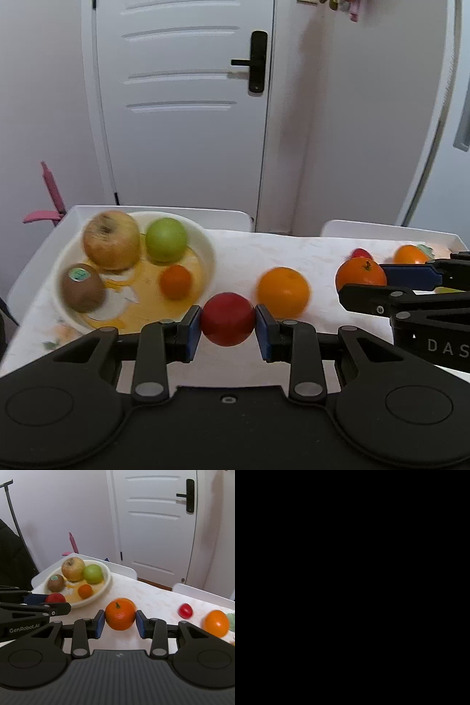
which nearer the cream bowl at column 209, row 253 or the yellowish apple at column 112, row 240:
the yellowish apple
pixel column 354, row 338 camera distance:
84 millimetres
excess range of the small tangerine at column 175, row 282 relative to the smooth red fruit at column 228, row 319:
133 millimetres
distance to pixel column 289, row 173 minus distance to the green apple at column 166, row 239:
941 millimetres
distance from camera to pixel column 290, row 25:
811 millimetres
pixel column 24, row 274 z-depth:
244 millimetres
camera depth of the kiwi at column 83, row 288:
238 millimetres
